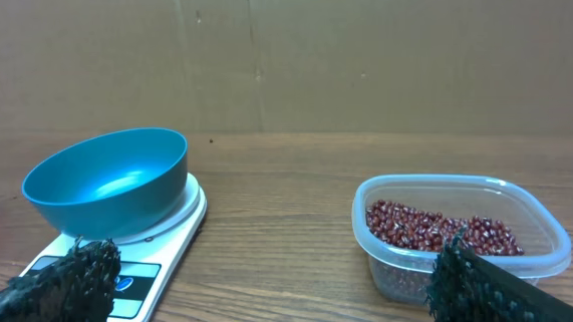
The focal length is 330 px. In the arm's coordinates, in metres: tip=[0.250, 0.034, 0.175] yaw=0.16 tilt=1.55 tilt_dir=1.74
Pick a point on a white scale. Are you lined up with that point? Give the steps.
White scale: at (154, 250)
Spot straight below the gripper: below the picture
Error right in the picture ~ -0.146 m
Error up in the picture ~ 0.183 m
Picture right, in the arm's axes = (cos(yaw), sin(yaw)) = (cos(0.16), sin(0.16)) = (0.987, 0.159)
Picture up, in the arm's axes = (-sin(yaw), cos(yaw)) = (-0.159, 0.987)
Move = error right * picture right + error up * picture up = -0.146 * (0.987, 0.159) + 0.183 * (-0.159, 0.987) = (-0.173, 0.157) m
Target = tip + move = (0.250, 0.034) + (-0.173, 0.157) = (0.077, 0.191) m
Length of the move = sqrt((-0.173)**2 + 0.157**2) = 0.234 m
Lined up (within 0.02 m)? 0.234 >= 0.02, so no
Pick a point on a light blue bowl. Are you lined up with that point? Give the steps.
Light blue bowl: at (104, 188)
Spot straight below the gripper: below the picture
Error right in the picture ~ -0.237 m
Error up in the picture ~ 0.273 m
Picture right, in the arm's axes = (cos(yaw), sin(yaw)) = (cos(0.16), sin(0.16)) = (0.987, 0.159)
Picture up, in the arm's axes = (-sin(yaw), cos(yaw)) = (-0.159, 0.987)
Move = error right * picture right + error up * picture up = -0.237 * (0.987, 0.159) + 0.273 * (-0.159, 0.987) = (-0.277, 0.232) m
Target = tip + move = (0.250, 0.034) + (-0.277, 0.232) = (-0.027, 0.266) m
Length of the move = sqrt((-0.277)**2 + 0.232**2) = 0.361 m
Lined up (within 0.02 m)? 0.361 >= 0.02, so no
